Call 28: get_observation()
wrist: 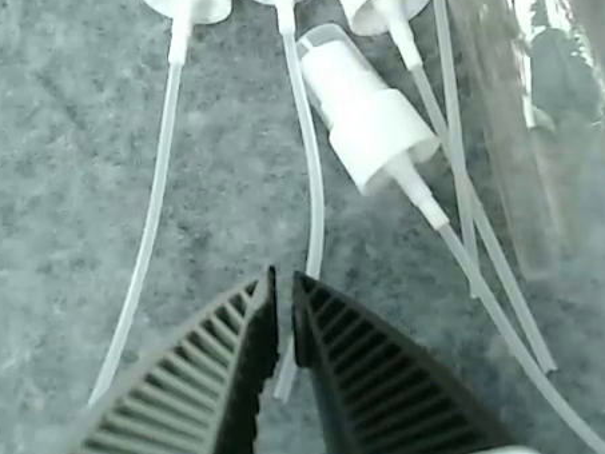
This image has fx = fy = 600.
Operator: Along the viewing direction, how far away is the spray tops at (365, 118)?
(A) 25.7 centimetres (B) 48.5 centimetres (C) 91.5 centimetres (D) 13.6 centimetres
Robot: D
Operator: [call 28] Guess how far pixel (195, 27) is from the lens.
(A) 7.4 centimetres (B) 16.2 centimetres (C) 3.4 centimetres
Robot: B
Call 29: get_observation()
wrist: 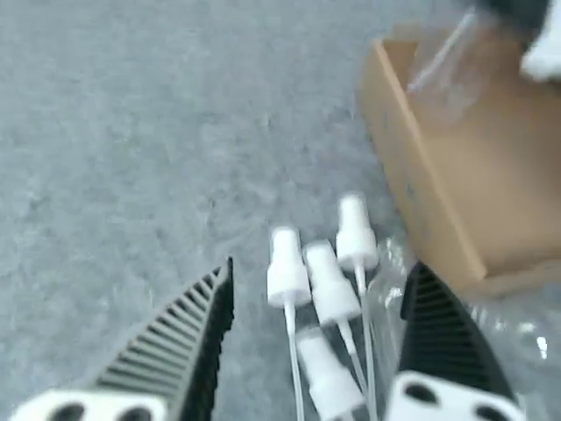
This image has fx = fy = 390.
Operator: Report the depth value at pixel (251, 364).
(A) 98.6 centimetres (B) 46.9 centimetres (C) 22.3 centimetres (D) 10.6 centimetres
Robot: C
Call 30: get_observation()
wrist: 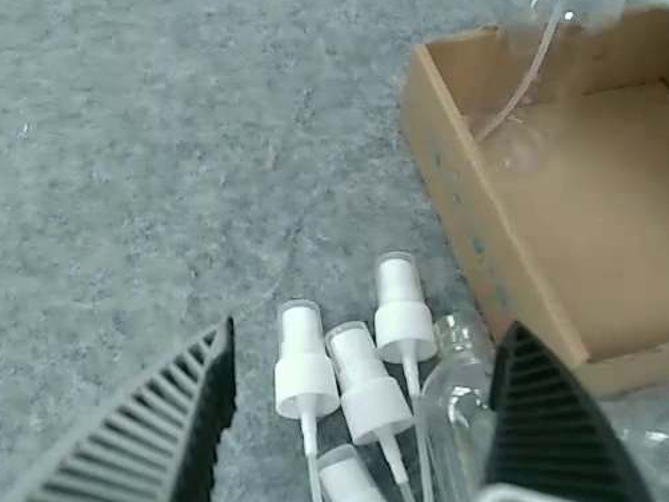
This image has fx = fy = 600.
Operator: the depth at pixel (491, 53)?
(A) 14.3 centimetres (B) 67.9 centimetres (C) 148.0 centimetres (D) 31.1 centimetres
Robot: D
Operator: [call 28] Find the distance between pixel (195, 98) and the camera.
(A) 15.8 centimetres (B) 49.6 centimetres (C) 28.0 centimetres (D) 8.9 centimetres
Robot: A
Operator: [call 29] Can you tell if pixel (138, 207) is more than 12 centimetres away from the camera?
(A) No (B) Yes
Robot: B
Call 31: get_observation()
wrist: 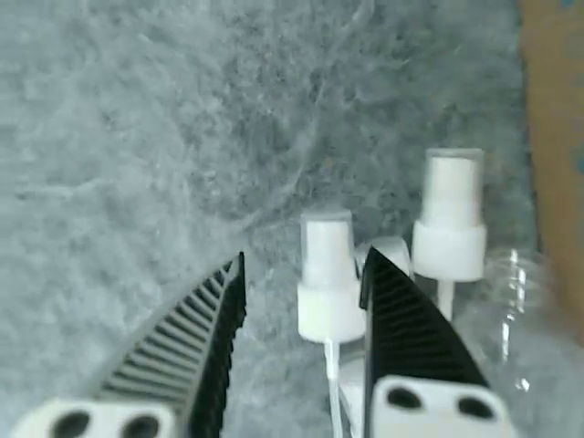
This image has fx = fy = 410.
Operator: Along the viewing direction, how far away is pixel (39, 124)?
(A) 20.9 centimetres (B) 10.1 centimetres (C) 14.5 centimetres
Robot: C
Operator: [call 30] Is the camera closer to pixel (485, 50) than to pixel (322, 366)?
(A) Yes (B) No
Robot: B
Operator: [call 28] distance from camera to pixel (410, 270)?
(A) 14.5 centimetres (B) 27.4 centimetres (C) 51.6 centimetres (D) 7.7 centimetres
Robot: A
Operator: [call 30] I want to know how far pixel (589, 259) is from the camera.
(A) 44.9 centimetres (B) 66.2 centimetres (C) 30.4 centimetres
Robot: C
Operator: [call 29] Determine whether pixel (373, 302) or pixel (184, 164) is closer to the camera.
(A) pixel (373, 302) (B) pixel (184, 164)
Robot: A
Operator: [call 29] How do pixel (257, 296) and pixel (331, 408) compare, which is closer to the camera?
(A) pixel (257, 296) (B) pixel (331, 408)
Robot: B
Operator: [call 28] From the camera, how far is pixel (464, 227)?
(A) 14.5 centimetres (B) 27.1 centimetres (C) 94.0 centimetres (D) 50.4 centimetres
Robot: A
